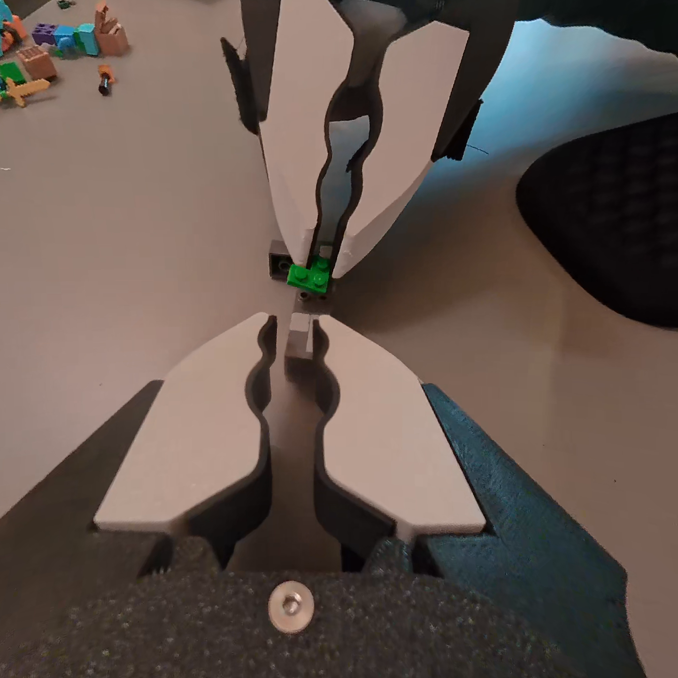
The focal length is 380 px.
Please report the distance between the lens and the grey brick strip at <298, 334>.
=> Depth: 0.149 meters.
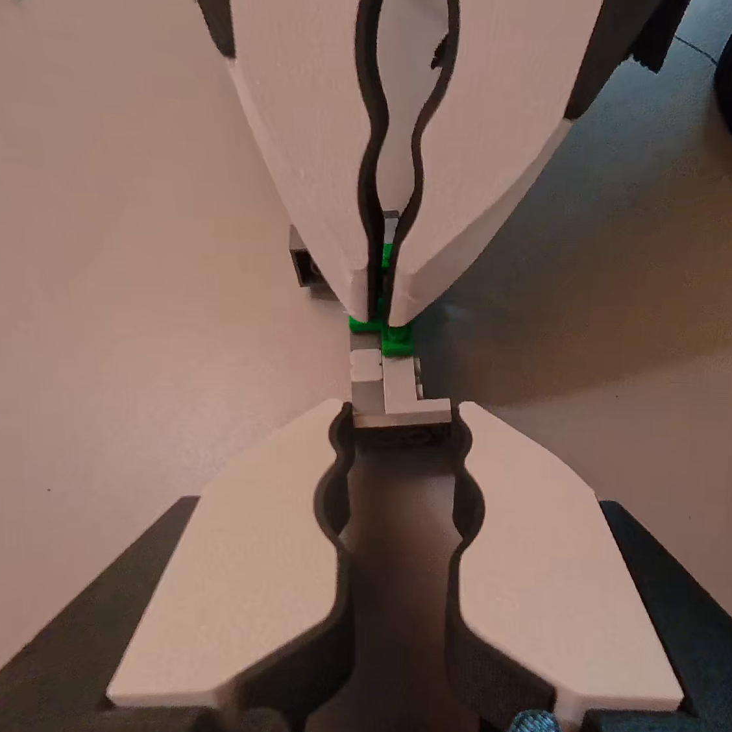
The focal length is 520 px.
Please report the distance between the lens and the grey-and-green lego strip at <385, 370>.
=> Depth: 0.133 meters.
